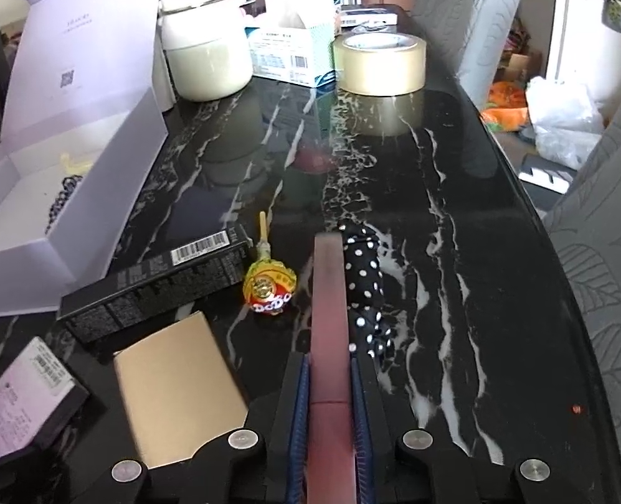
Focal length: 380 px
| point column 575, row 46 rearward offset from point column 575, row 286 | 100.0 cm |
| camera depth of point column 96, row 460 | 14.5 cm |
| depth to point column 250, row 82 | 44.9 cm |
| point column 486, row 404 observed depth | 14.5 cm |
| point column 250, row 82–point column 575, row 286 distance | 44.4 cm |
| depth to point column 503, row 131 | 161.7 cm |
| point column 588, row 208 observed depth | 32.4 cm |
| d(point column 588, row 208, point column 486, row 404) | 30.2 cm |
